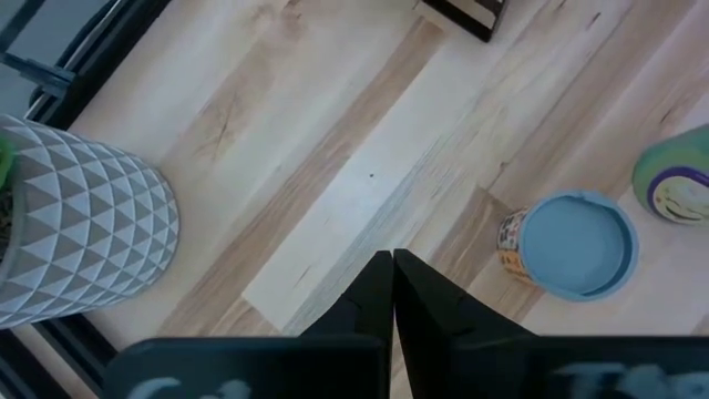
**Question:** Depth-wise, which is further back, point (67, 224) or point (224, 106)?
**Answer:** point (224, 106)

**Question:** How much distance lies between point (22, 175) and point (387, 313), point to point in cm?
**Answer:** 21.2 cm

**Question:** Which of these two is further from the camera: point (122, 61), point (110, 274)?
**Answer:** point (122, 61)

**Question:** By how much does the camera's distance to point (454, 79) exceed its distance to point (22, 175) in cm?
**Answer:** 10.6 cm

